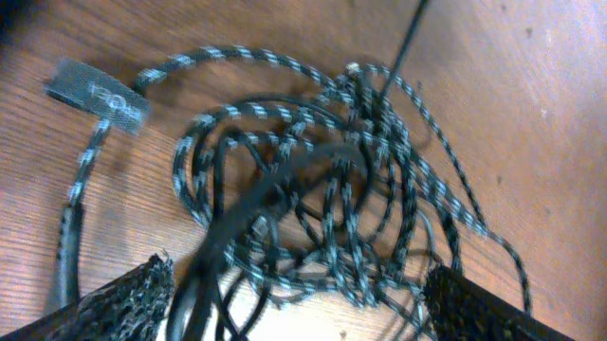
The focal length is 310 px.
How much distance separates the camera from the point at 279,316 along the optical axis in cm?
17.2

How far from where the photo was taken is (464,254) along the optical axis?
26.9 centimetres

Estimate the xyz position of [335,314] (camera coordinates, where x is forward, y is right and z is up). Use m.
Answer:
(0.195, 0.020, -0.092)

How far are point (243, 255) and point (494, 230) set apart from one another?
0.260 meters

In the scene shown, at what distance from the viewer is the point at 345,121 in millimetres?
163

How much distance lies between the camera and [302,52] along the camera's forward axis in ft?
0.498

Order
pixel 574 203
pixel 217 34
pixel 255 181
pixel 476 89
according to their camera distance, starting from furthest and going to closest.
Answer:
pixel 574 203, pixel 476 89, pixel 255 181, pixel 217 34

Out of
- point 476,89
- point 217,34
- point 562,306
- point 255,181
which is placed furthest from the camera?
point 562,306

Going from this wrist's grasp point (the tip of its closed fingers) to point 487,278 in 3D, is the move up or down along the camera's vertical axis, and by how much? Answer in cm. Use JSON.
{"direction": "down", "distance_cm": 7.2}

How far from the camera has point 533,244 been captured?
34.8cm

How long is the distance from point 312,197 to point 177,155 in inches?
2.89

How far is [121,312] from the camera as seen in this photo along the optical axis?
0.070m

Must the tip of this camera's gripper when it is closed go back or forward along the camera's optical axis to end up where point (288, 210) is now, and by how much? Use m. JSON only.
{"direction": "forward", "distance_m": 0.057}

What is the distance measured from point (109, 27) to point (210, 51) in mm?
36

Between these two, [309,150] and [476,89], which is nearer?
[309,150]

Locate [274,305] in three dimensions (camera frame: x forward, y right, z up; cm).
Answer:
(16.8, -1.6, -7.4)

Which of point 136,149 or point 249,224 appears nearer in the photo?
point 136,149

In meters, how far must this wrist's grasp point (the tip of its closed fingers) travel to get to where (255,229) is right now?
0.054

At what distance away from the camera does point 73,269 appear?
11.4 cm

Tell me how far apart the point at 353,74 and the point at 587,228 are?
19.57 inches

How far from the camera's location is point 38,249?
109 millimetres

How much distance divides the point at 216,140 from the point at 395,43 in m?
0.122

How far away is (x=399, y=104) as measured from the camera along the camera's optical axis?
194 mm

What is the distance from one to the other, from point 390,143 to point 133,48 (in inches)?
5.02

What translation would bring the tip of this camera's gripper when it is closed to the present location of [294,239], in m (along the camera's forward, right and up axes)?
(0.073, -0.004, -0.003)

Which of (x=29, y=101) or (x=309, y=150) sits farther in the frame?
(x=309, y=150)

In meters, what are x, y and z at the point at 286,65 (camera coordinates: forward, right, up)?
(0.147, -0.008, 0.050)
